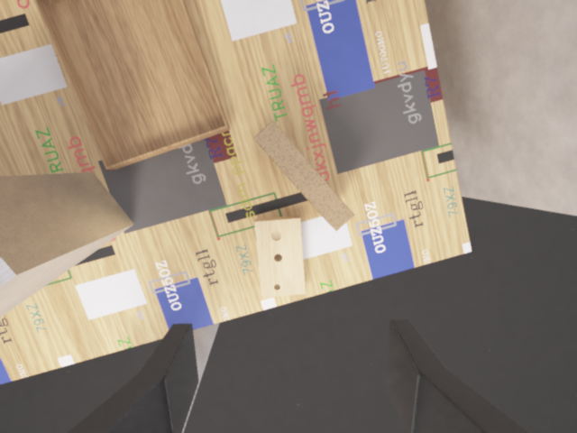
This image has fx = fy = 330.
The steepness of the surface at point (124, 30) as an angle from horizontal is 0°.
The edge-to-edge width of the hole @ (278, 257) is 0.010 m.
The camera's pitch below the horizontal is 81°.
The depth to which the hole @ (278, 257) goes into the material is 0.011 m.
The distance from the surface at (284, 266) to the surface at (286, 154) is 0.145 m.
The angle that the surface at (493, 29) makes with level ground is 90°.
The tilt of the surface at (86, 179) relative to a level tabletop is 90°.
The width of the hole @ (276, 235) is 0.012 m.
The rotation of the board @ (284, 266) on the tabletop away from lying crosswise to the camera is 86°.
